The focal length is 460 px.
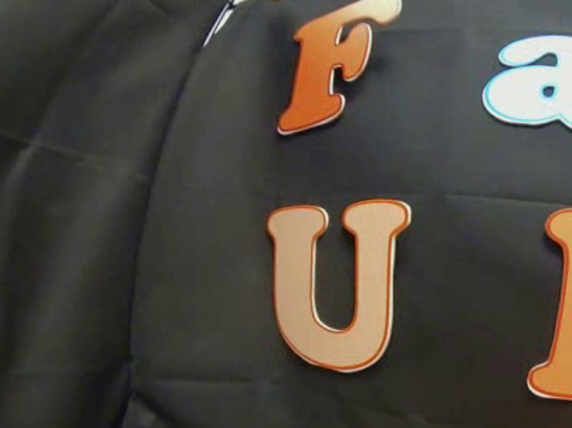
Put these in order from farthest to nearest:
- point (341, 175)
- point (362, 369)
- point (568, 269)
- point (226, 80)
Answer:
1. point (226, 80)
2. point (341, 175)
3. point (362, 369)
4. point (568, 269)

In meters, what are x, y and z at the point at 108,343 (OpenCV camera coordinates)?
(-0.356, 0.234, 0.793)

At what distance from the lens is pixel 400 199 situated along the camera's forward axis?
2.412 ft

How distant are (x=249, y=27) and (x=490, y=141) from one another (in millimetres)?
703

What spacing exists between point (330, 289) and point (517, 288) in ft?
1.038

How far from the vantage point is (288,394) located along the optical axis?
77.9 centimetres

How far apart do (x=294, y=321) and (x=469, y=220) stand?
363mm

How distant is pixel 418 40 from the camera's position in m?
0.808

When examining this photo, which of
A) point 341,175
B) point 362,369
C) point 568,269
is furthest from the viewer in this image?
point 341,175

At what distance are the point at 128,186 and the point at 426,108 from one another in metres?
0.583

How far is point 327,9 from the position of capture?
38.04 inches

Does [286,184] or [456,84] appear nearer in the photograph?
[456,84]

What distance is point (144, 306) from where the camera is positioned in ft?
2.819

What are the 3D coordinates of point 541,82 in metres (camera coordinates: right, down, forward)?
(0.390, -0.277, 0.660)

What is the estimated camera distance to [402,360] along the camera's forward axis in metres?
0.663

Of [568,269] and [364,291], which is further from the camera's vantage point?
[364,291]

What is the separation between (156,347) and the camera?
83.2 cm

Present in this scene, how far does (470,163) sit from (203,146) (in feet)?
1.787

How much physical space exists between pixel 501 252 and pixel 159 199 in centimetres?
67.2

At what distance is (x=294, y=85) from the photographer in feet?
3.087

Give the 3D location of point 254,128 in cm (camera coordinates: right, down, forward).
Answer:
(-7.8, -20.5, 96.3)

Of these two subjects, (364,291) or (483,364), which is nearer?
(483,364)

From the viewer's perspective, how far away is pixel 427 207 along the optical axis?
0.706 m
